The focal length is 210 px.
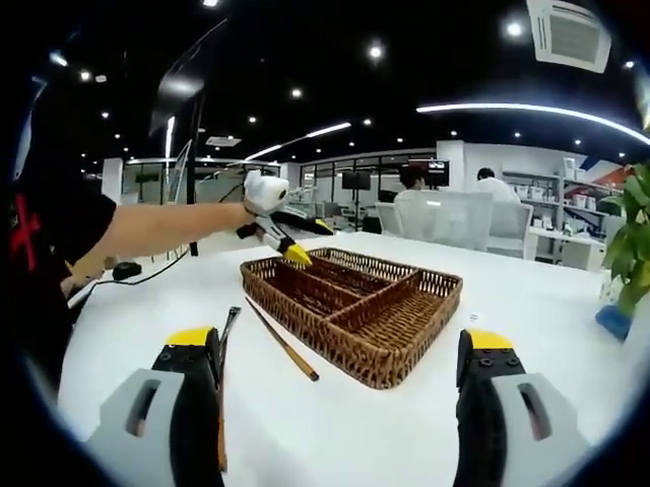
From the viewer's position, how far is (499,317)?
0.279m

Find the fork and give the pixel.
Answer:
(221, 370)

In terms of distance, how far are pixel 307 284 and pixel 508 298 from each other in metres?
0.428

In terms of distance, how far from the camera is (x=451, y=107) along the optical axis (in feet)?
9.964

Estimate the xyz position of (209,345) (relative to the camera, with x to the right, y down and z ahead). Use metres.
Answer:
(-0.063, 0.055, 0.083)

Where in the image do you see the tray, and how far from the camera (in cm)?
[355,304], 26.2 cm

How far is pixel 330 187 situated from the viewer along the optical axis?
5807 millimetres

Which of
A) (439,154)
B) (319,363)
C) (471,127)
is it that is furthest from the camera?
(439,154)

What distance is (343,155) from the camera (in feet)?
19.063

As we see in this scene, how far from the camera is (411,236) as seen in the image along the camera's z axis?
1.101 metres

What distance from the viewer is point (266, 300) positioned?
31.8cm

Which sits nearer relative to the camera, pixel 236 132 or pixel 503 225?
pixel 503 225

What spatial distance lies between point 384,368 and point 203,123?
215.29 inches

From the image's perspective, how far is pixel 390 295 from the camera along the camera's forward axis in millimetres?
321

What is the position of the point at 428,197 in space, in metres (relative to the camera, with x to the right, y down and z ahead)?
(0.476, -0.200, 1.025)

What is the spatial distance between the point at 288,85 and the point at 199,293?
378.1 centimetres

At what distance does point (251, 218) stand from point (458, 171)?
5.038 m

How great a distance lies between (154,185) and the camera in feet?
13.539

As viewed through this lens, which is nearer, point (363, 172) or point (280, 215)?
point (280, 215)
